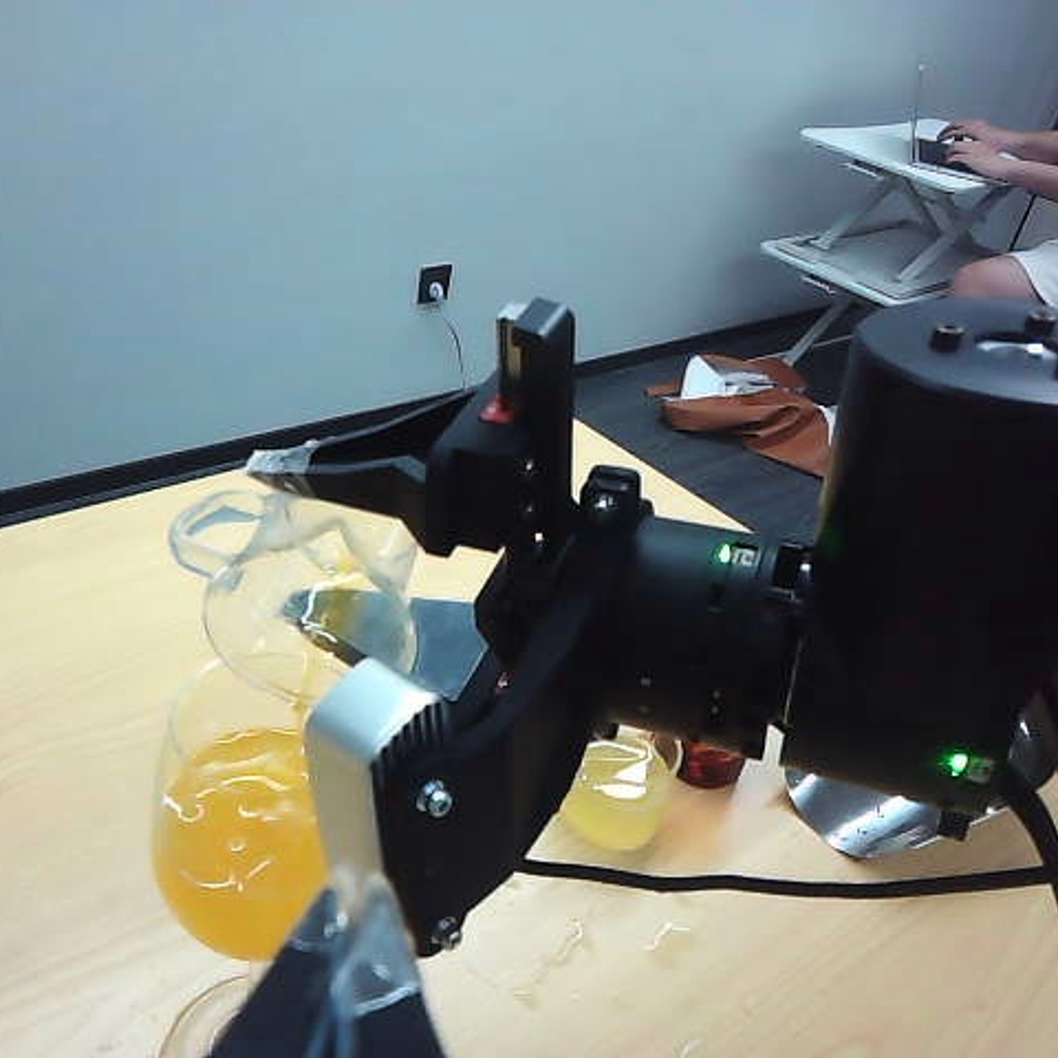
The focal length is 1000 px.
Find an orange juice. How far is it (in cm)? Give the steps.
Location: (236, 854)
Edges: (217, 739), (256, 956)
Span in the image = √((256 - 217)² + (956 - 739)²) = 220 px
Physical span ≈ 7.3 cm
Depth = focal length · physical span / span in the image = 1000 · 7.3 / 220 = 33.2 cm
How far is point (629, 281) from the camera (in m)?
2.877
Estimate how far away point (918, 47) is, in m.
3.077
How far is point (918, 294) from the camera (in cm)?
281.8
